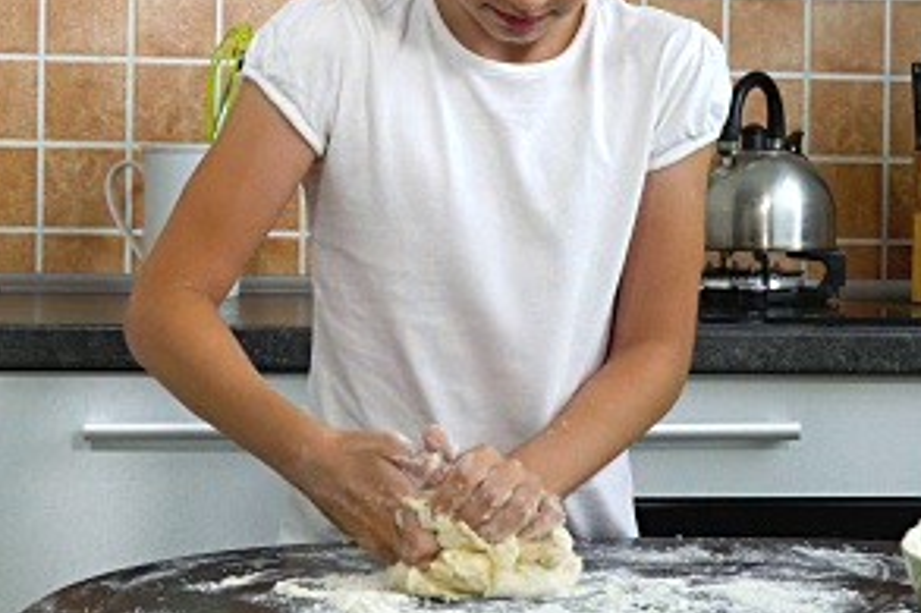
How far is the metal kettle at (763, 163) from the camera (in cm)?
213.7
